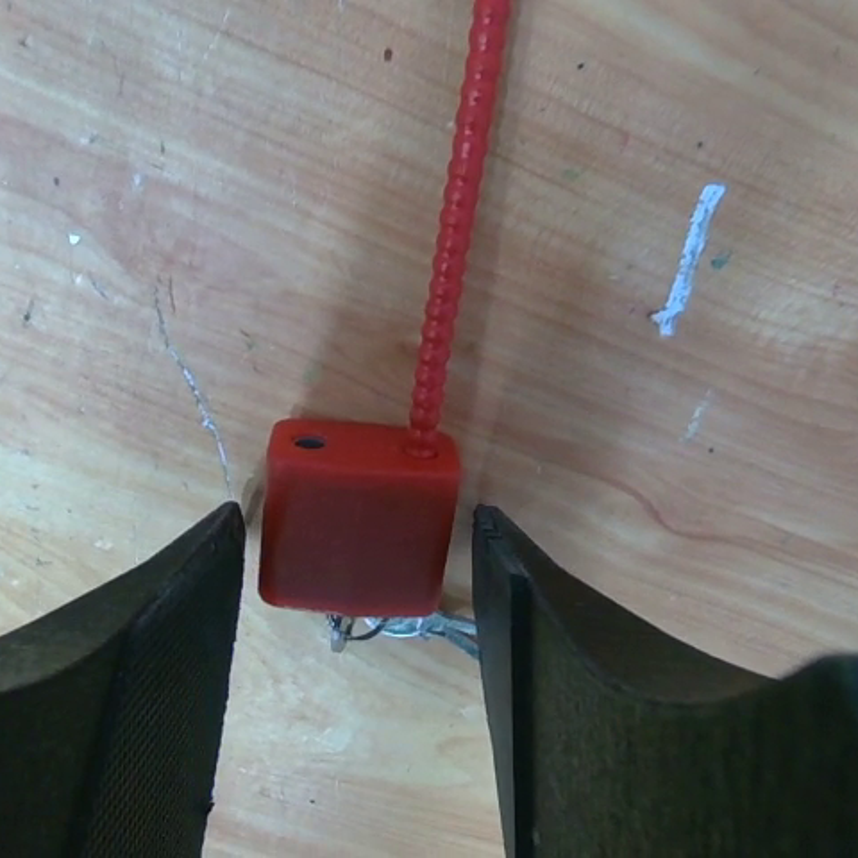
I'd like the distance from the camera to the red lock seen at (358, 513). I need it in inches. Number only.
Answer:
5.3
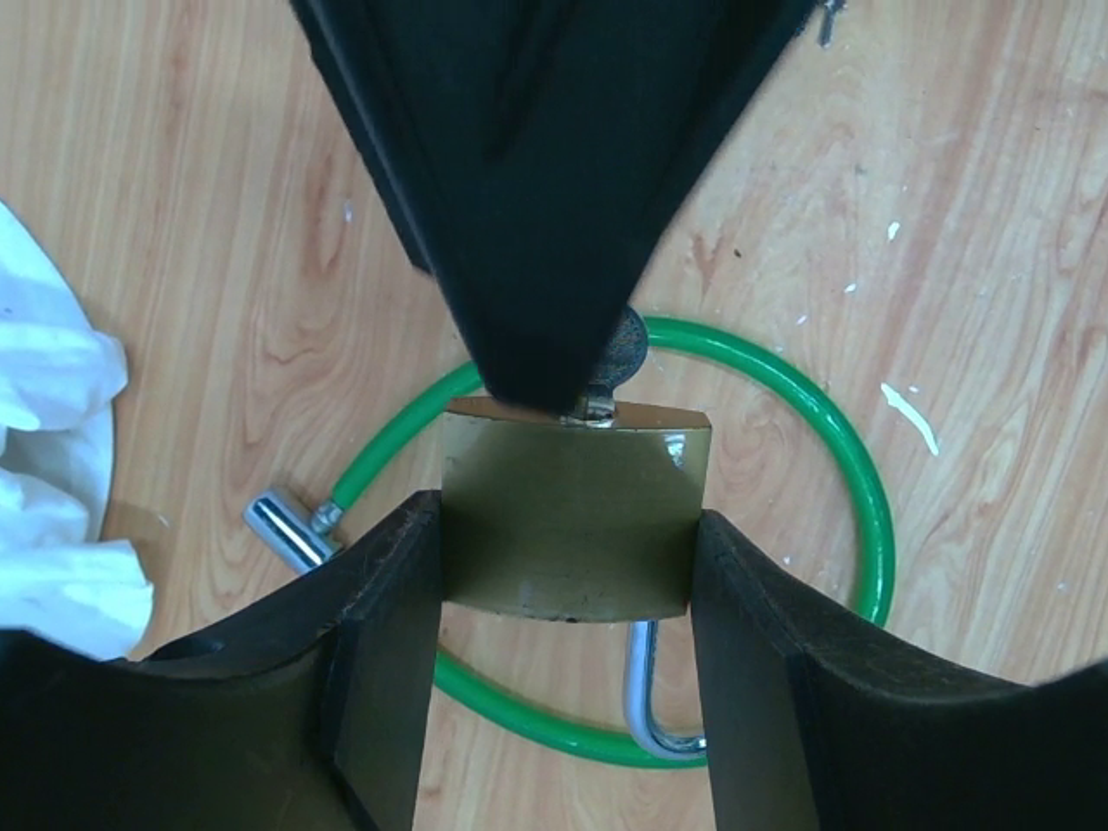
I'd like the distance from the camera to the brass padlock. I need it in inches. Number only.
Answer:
5.1
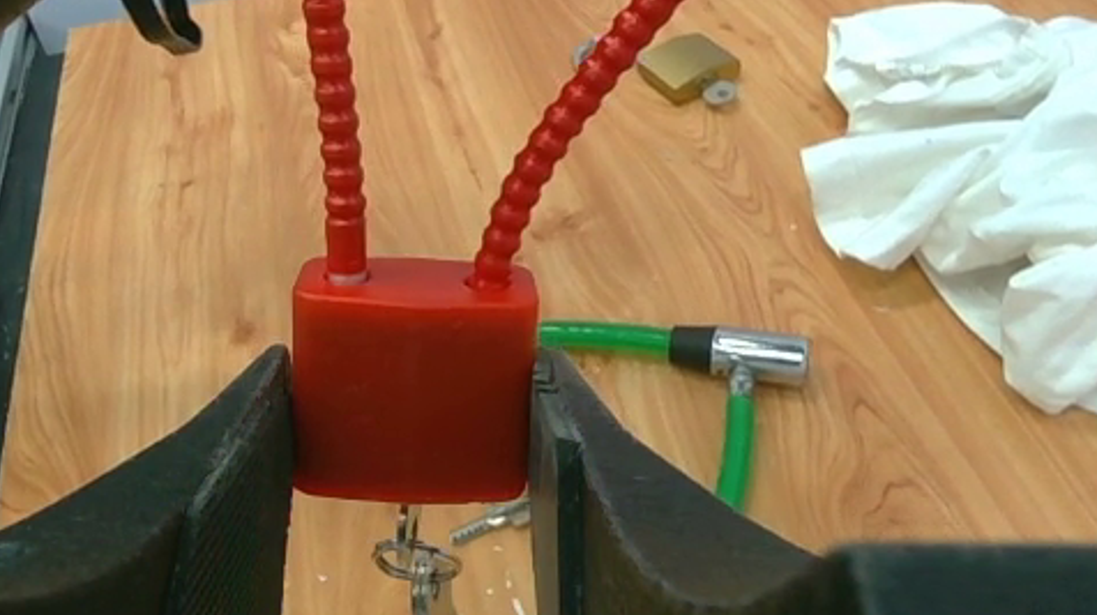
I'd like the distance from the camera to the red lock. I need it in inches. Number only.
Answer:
5.2
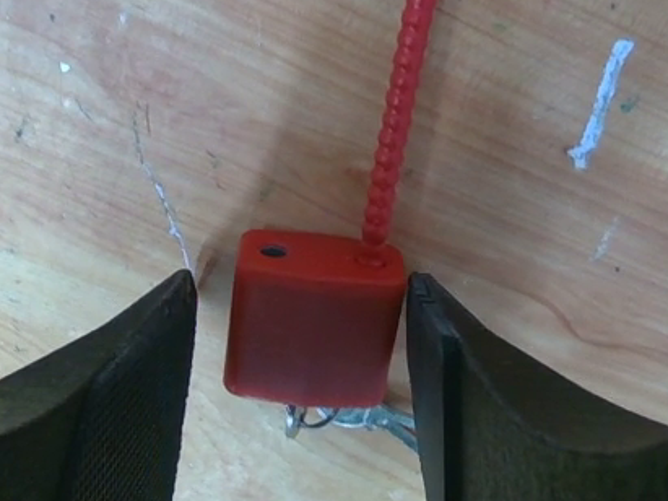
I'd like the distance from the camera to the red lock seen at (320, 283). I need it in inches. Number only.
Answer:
5.2
